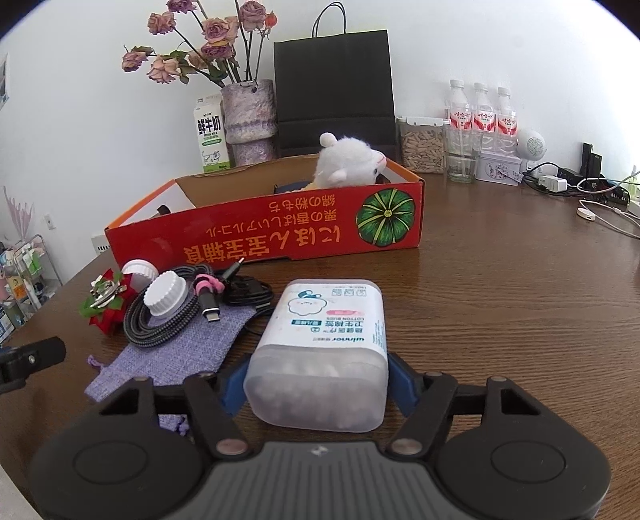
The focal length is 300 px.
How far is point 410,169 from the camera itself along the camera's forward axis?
1.935ft

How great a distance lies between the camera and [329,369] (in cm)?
10.8

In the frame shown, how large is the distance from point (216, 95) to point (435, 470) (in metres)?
0.815

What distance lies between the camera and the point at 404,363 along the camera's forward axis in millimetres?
117

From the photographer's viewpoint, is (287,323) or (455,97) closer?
(287,323)

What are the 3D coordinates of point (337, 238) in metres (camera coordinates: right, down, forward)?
(0.016, -0.049, 0.281)

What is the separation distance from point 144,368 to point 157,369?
14 millimetres

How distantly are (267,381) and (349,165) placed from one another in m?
0.194

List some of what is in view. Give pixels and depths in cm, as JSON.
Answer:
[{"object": "cotton swab box", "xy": [320, 352], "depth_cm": 11.4}]

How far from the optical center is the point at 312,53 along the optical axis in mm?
485

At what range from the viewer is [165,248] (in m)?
0.265

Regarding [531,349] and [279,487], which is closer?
[279,487]

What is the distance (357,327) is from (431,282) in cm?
14.2

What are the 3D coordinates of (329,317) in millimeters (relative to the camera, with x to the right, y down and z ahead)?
(4, 13, 135)

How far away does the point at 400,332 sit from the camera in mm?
198

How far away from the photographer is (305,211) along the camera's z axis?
0.857 feet

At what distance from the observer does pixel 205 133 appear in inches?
24.62
